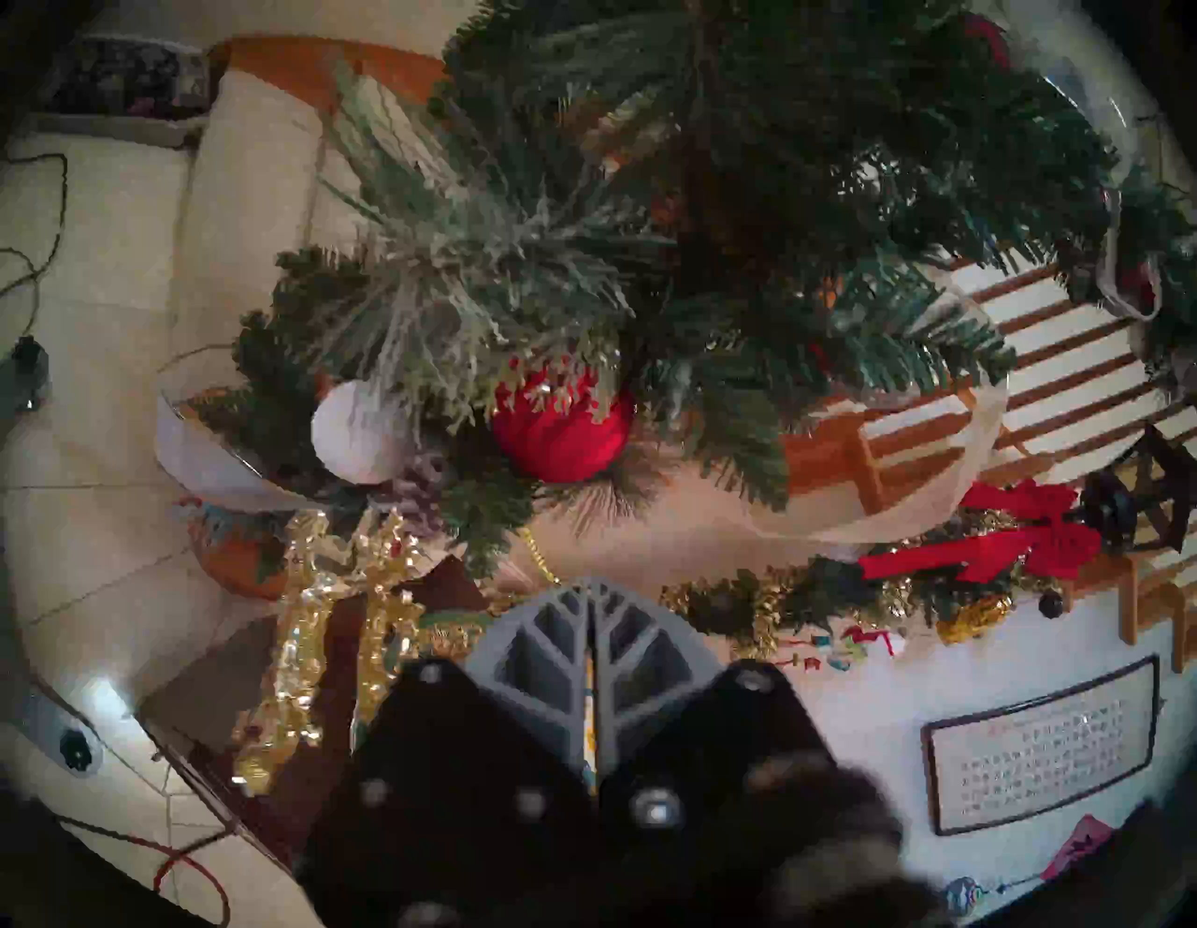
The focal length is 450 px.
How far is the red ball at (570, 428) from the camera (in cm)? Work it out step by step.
Real size ≈ 6.8 cm
Edges: (492, 423), (629, 432)
Size in the image = √((629 - 492)² + (432 - 423)²) = 137 px
Depth = focal length × real size / size in the image = 450 × 6.8 / 137 = 22.3 cm
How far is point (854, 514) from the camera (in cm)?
94.2
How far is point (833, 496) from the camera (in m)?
0.95
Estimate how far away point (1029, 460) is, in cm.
82.8
